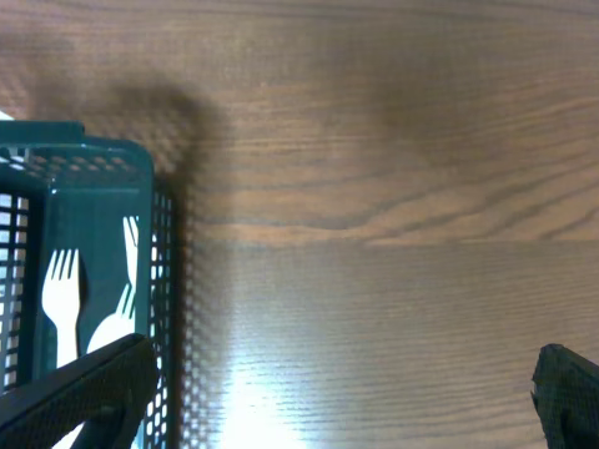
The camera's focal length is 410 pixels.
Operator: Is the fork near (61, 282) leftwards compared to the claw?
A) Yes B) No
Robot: A
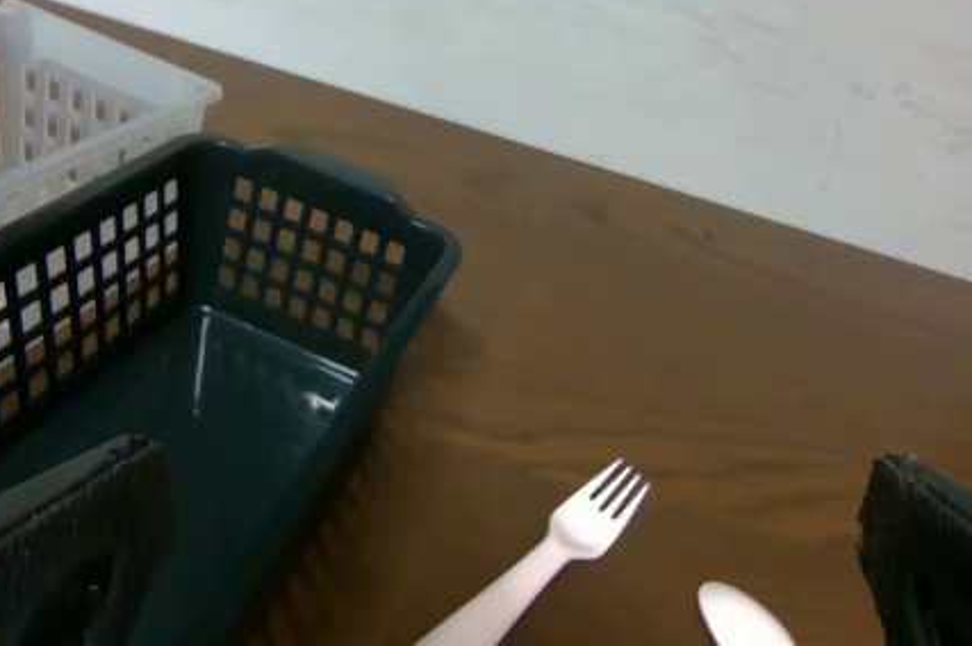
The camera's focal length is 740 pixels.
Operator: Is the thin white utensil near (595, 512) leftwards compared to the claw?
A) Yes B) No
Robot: B
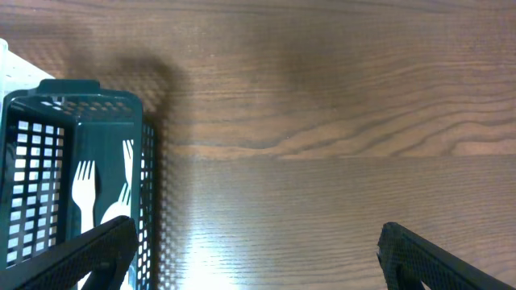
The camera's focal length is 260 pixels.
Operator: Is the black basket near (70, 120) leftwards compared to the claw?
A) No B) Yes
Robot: B
